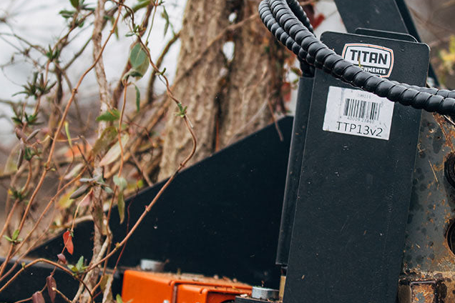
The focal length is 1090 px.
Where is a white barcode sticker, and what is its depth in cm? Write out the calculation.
Position in the image: (358, 113)
Edge pixels: (326, 106), (390, 121)
Span in pixels = sqrt((390 - 326)^2 + (121 - 106)^2) = 66 px
Actual span: about 9.7 cm
Distance from the camera = focal length * actual span / span in pixels = 1090 * 9.7 / 66 = 160.2 cm
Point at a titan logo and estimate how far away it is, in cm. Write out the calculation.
Position in the image: (370, 58)
Edge pixels: (344, 48), (393, 66)
Span in pixels = sqrt((393 - 344)^2 + (66 - 48)^2) = 52 px
Actual span: about 7.6 cm
Distance from the camera = focal length * actual span / span in pixels = 1090 * 7.6 / 52 = 159.3 cm
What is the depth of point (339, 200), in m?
1.592
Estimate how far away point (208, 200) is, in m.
2.045
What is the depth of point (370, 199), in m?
1.583
